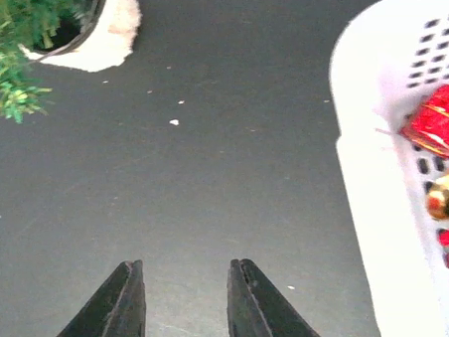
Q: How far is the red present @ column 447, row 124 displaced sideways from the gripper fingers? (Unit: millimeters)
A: Roughly 156 millimeters right for the red present @ column 447, row 124.
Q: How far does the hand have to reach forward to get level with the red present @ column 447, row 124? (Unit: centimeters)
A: Close to 14.2 centimeters.
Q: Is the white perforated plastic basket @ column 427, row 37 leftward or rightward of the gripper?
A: For the white perforated plastic basket @ column 427, row 37, it's right.
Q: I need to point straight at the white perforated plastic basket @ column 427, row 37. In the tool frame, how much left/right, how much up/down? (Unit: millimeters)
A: The sideways and vertical offset from the gripper's axis to the white perforated plastic basket @ column 427, row 37 is 129 millimeters right and 34 millimeters up.
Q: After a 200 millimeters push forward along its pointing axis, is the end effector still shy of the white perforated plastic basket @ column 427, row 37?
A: no
